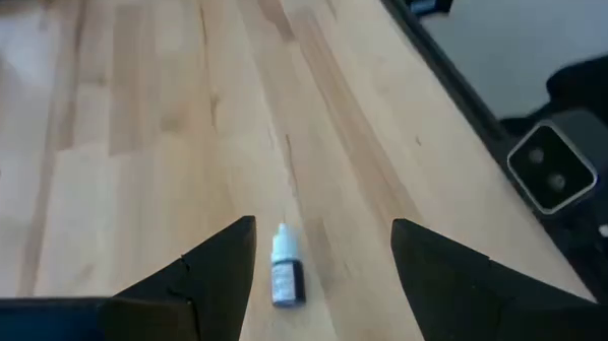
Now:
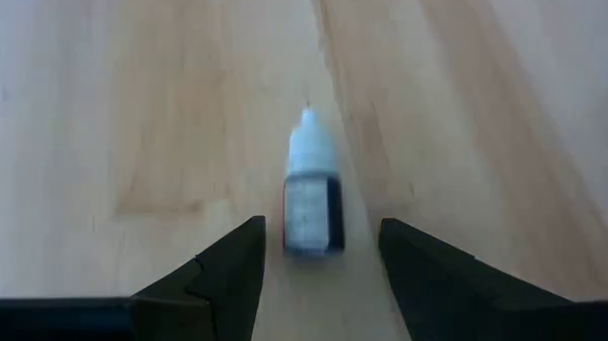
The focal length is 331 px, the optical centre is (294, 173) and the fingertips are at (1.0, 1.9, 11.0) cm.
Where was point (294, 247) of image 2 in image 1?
[276, 302]
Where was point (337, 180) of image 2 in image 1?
[300, 262]
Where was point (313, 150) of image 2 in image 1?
[285, 247]
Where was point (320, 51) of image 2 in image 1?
[289, 186]
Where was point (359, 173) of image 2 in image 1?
[314, 258]
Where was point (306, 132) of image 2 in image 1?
[281, 237]
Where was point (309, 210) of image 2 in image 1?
[284, 281]
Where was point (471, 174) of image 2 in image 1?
[380, 258]
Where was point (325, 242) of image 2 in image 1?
[293, 296]
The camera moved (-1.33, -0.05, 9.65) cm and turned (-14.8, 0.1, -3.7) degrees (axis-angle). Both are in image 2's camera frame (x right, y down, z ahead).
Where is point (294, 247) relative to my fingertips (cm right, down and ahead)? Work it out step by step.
Same point in image 1: (276, 302)
Lens distortion: small
Corrected for the turn = (276, 302) rotated by (14.8, -0.1, 3.7) degrees = (271, 209)
Shift in y = 209 − 247 = -38 px
Pixels from centre = 209 − 173 = 36 px
Depth = (focal length × move down − pixels from centre × move ahead) / shift = (331 × (-0.05) − 36 × 9.65) / (-38) = (-16.55 − 347.4) / (-38) = -363.95 / (-38) = 9.6 cm
Right of the camera = (x − centre x) × depth / focal length = (294 − 294) × 9.6 / 331 = 0.0 cm
Down from the camera = (y − centre y) × depth / focal length = (247 − 173) × 9.6 / 331 = 2.1 cm
From the fingertips = (right, down, depth) − fingertips = (0.0, 2.1, 9.6) − (1.0, 1.9, 11.0) = (-1.0, 0.2, -1.4) cm
Between the fingers? yes
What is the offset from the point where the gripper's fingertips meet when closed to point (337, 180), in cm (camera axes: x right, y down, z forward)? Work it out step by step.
Same point in image 1: (300, 262)
Lens distortion: small
Corrected for the turn = (300, 262) rotated by (14.8, -0.1, 3.7) degrees = (296, 175)
Shift in x = 296 − 337 = -41 px
Pixels from centre = 296 − 294 = 2 px
Depth = (focal length × move right − pixels from centre × move ahead) / shift = (331 × (-1.33) − 2 × 9.65) / (-41) = (-440.23 − 19.3) / (-41) = -459.53 / (-41) = 11.2 cm
Right of the camera = (x − centre x) × depth / focal length = (337 − 294) × 11.2 / 331 = 1.5 cm
Down from the camera = (y − centre y) × depth / focal length = (180 − 173) × 11.2 / 331 = 0.2 cm
From the fingertips = (right, down, depth) − fingertips = (1.5, 0.2, 11.2) − (1.0, 1.9, 11.0) = (0.5, -1.7, 0.2) cm
Between the fingers? maybe
